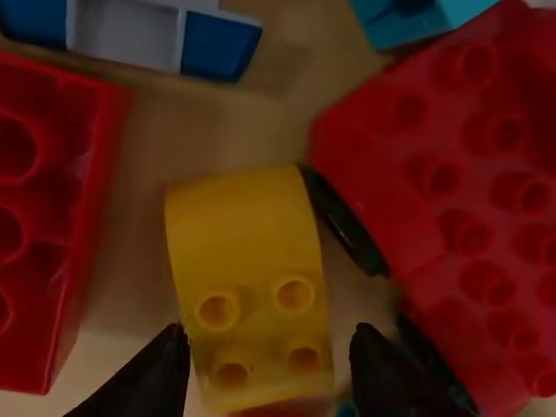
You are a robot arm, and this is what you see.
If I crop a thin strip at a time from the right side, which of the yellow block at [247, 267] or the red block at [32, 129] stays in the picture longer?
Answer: the red block
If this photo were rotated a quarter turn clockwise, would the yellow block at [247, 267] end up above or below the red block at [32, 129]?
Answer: below
